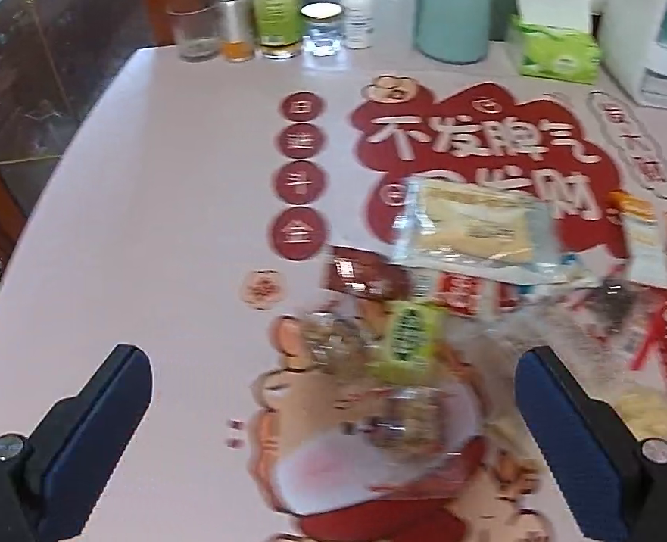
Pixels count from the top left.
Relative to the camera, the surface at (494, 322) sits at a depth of 37 cm.
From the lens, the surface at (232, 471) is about 31 cm away.
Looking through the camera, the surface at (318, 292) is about 39 cm away.
